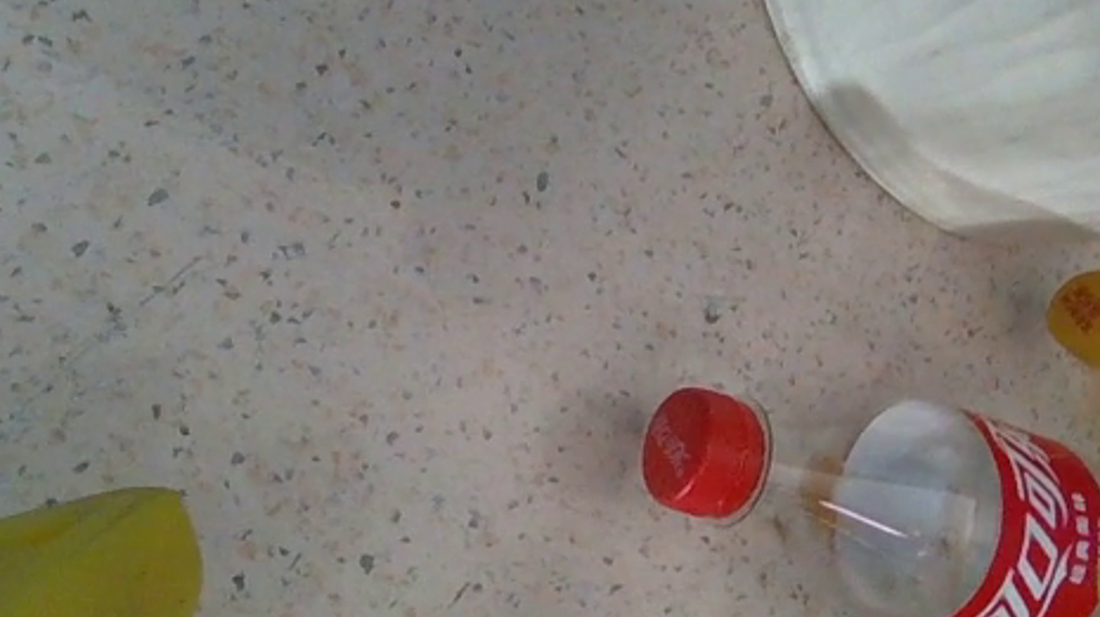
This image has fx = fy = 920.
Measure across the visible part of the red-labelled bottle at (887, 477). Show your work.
Real size ≈ 5.9 cm
Endpoints: (859, 602), (904, 402)
Size in pixels = √((904 - 859)² + (602 - 402)²) = 205 px
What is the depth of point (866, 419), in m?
0.295
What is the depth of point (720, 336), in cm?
27.3
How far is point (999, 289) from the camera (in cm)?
33.6
